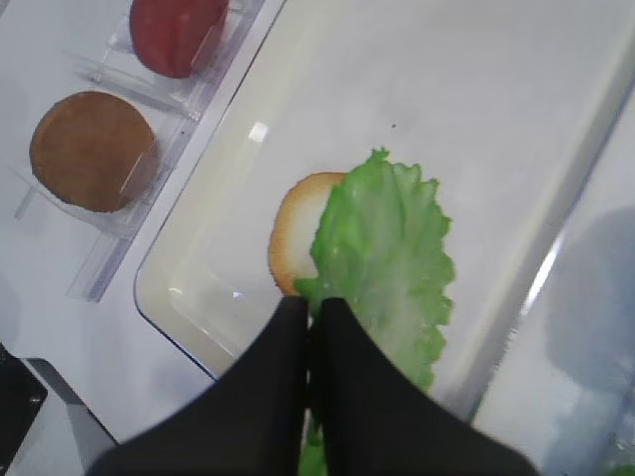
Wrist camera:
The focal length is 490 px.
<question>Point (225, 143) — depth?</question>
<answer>38.2 cm</answer>
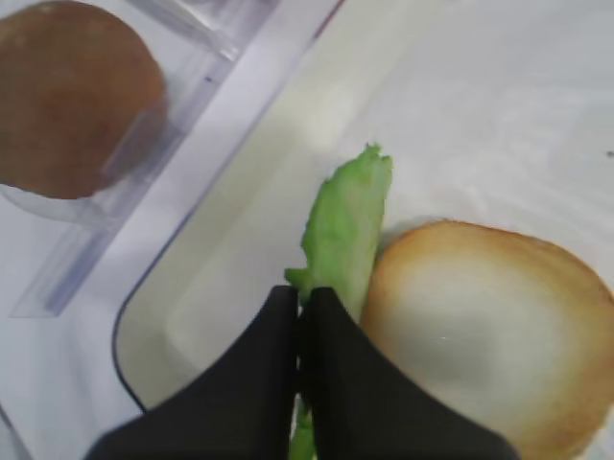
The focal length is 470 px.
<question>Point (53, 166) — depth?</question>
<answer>22.6 cm</answer>
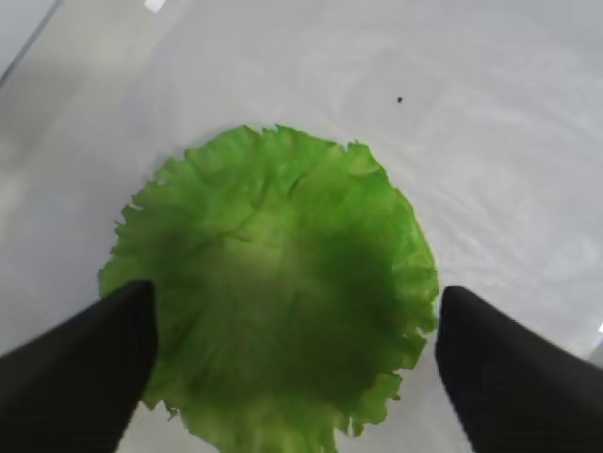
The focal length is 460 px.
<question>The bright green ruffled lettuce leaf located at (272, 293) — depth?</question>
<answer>16.5 cm</answer>
